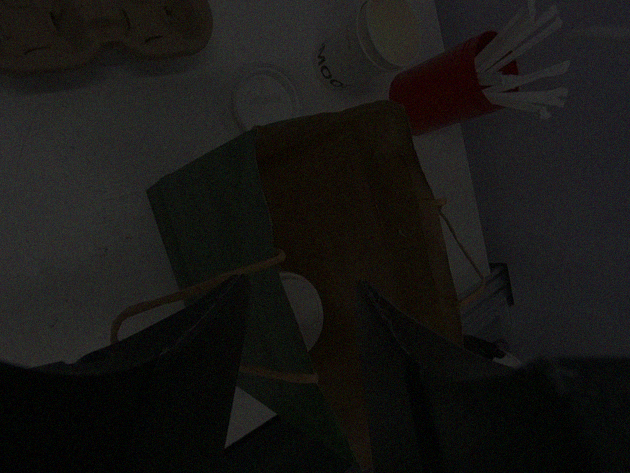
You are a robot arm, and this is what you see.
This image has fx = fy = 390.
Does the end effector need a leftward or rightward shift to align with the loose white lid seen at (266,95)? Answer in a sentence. To reach the loose white lid seen at (266,95), the hand has to go left.
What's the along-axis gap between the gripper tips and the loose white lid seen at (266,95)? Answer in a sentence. Looking down the gripper's axis, the fingertips are behind the loose white lid seen at (266,95) by 0.363 m.
